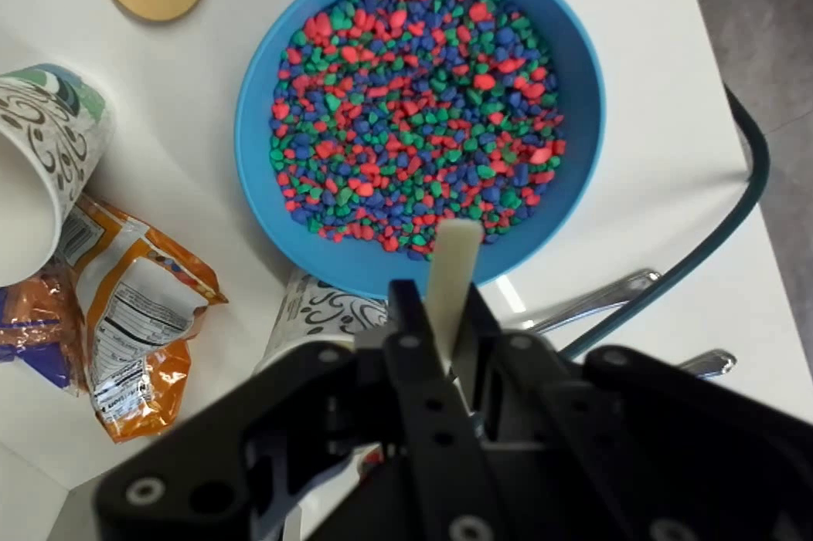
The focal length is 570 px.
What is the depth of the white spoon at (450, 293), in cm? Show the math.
Actual size: about 1.1 cm
Opposite edges: (427, 288), (466, 298)
Apparent size = sqrt((466 - 427)^2 + (298 - 288)^2) = 40 px
Distance = focal length * actual size / apparent size = 570 * 1.1 / 40 = 15.7 cm
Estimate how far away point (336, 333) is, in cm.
28.1
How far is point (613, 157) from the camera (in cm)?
34.1
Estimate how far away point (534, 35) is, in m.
0.265
